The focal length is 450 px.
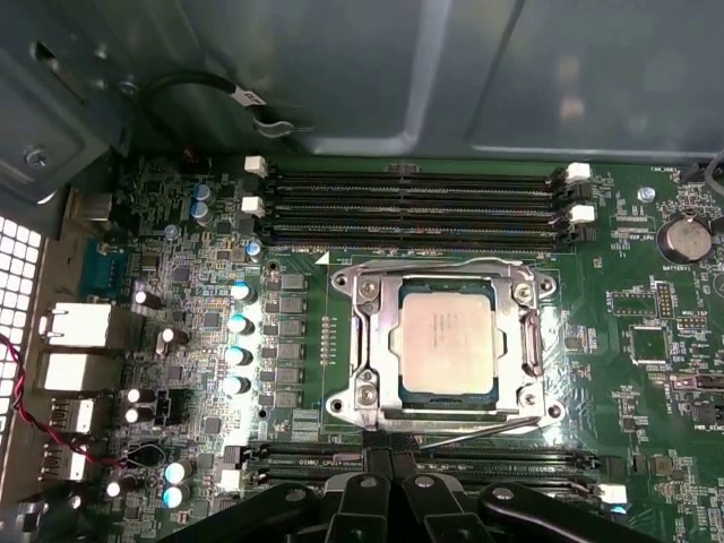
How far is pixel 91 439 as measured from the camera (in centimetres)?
18.3

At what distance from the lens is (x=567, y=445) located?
19.0 cm

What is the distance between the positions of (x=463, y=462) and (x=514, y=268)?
88 mm

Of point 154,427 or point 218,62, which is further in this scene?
point 154,427

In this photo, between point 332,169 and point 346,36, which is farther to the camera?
point 332,169

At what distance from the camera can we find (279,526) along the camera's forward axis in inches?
3.81

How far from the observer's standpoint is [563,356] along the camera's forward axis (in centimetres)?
19.8

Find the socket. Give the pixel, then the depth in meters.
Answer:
[369, 339], 0.196 meters

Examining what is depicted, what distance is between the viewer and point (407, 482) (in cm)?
11.5

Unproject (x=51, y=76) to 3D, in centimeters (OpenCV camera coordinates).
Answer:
(-9.7, -6.3, 13.8)

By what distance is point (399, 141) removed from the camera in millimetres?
215

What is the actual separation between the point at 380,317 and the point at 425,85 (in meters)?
0.10

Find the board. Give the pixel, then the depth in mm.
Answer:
[203, 339], 202 mm

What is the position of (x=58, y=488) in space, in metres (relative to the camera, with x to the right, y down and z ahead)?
(-0.123, 0.085, 0.178)

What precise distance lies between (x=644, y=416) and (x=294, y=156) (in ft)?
0.65

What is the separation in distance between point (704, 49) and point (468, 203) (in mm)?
99

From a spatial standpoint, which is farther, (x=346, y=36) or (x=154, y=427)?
(x=154, y=427)

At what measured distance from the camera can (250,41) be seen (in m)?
0.15

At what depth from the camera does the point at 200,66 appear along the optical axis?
0.544ft
